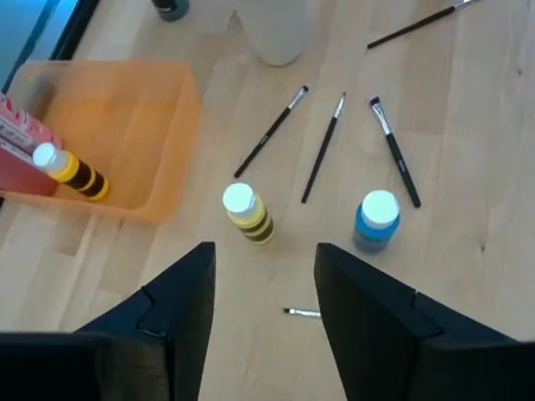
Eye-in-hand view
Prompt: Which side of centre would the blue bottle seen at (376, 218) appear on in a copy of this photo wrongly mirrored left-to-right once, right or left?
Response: left

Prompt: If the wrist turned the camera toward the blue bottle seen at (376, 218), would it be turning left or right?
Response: right

